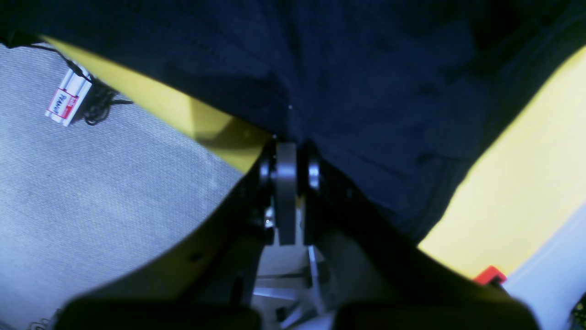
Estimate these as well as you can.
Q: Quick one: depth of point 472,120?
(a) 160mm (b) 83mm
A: a
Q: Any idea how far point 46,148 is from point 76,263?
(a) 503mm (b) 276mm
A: a
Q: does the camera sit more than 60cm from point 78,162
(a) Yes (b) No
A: a
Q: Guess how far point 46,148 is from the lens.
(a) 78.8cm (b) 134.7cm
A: a
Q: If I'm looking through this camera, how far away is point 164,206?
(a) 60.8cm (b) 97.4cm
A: b
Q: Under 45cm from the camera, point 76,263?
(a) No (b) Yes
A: a
